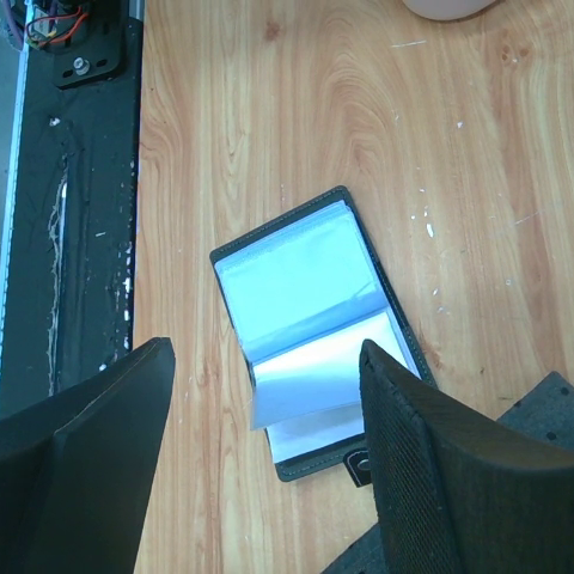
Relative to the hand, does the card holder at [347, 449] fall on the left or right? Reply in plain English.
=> Right for the card holder at [347, 449].
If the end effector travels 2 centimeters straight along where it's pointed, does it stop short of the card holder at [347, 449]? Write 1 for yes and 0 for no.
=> 1
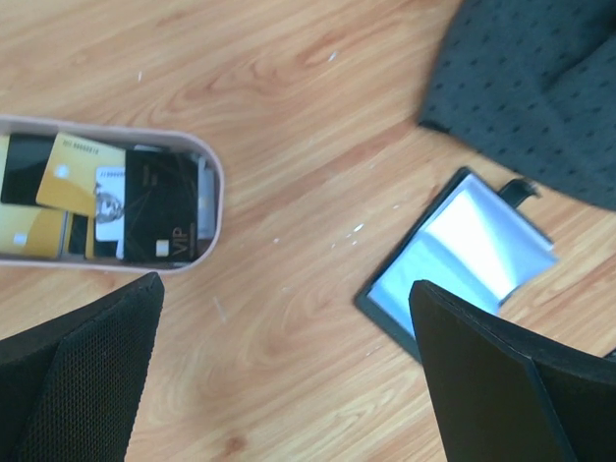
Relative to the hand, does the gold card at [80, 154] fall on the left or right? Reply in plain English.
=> Left for the gold card at [80, 154].
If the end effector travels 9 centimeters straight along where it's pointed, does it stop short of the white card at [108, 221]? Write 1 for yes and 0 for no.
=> 1
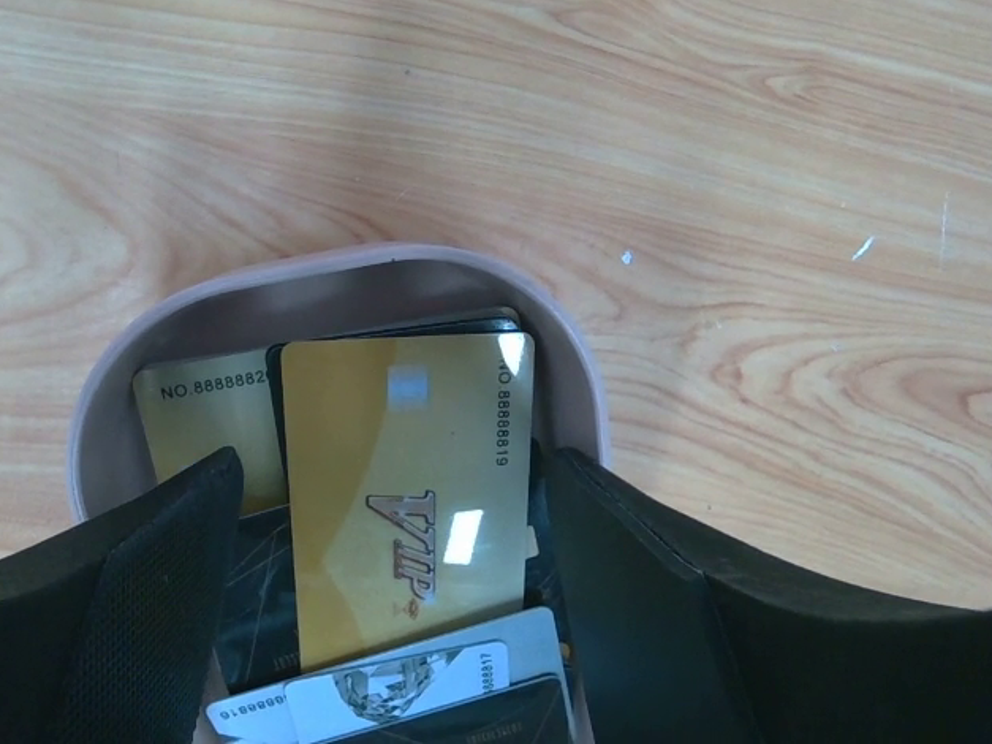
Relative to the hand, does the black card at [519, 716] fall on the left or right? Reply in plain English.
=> Right for the black card at [519, 716].
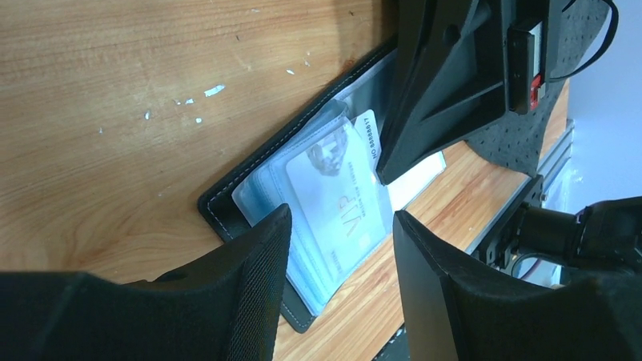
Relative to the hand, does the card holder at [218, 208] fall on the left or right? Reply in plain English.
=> Left for the card holder at [218, 208].
